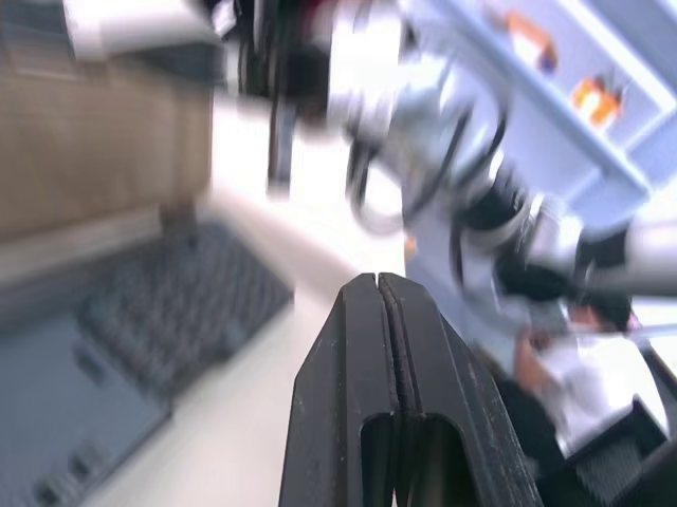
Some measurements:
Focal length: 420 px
<question>How far back from the lens is the spot at [426, 95]?
(A) 271 mm
(B) 144 mm</question>
<answer>A</answer>
<question>The spot at [571, 307] farther than the spot at [141, 264] by?
(A) 29 mm
(B) 117 mm
(C) 59 mm</question>
<answer>B</answer>
<question>Find the depth of the spot at [463, 192].
(A) 661 mm
(B) 329 mm
(C) 1325 mm</question>
<answer>B</answer>
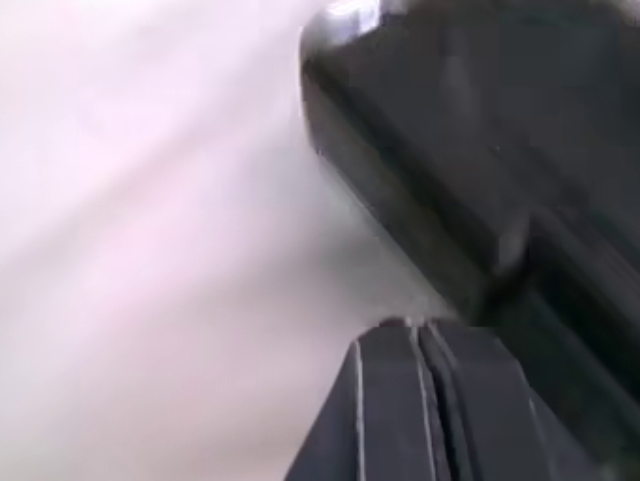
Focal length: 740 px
<question>How far back from the lens is the spot at [526, 466]?
(A) 34 mm
(B) 63 mm</question>
<answer>B</answer>
<question>Find the depth of the spot at [196, 209].
(A) 178 mm
(B) 53 mm
(C) 79 mm
(D) 119 mm</question>
<answer>A</answer>
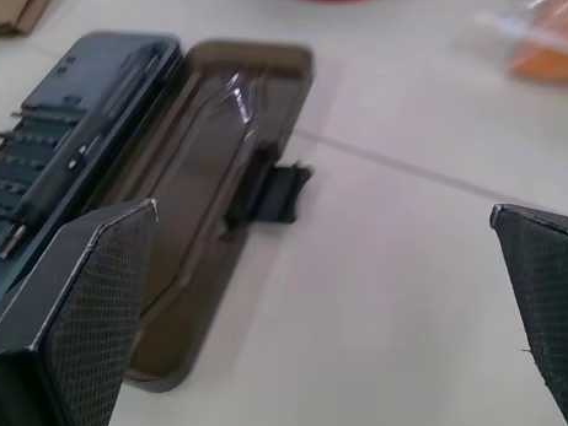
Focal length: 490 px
<question>How far back from the lens is the spot at [226, 220]?
(A) 498 mm
(B) 237 mm
(C) 1049 mm
(D) 2211 mm</question>
<answer>B</answer>
<question>Find the depth of the spot at [317, 242].
(A) 232 mm
(B) 155 mm</question>
<answer>A</answer>
